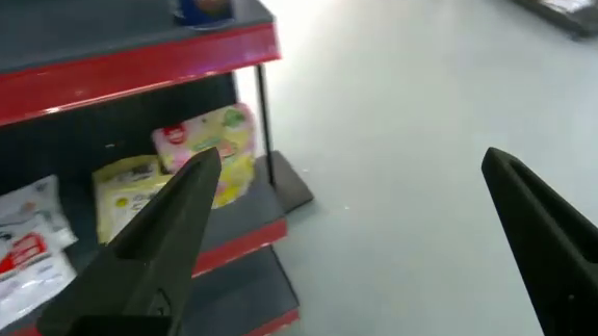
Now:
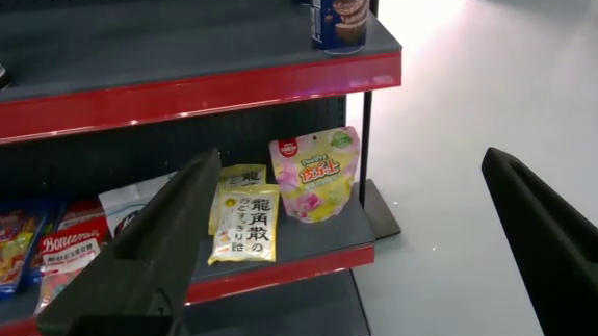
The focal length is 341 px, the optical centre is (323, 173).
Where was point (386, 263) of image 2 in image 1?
[304, 230]
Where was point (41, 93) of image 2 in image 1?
out of view
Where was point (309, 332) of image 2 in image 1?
[237, 314]
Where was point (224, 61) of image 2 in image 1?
[64, 47]
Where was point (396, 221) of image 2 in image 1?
[308, 188]
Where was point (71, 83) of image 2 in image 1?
out of view
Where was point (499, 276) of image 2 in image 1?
[405, 221]
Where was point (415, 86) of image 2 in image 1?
[310, 51]
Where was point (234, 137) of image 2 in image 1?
[113, 129]
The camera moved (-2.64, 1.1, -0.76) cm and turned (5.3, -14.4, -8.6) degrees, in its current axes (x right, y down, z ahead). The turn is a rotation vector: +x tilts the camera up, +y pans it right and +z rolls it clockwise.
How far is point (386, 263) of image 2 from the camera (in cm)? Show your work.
In image 1: (304, 230)
Lens distortion: small
Without the rotation = (304, 230) rotated by (-5.3, 14.4, 8.6) degrees = (380, 267)
Shift in x = 380 - 386 = -6 px, too small to triangulate
Estimated depth ≈ 128.9 cm
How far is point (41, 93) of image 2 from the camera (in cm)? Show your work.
In image 1: out of view, so can't triangulate
Estimated depth ≈ 34.3 cm
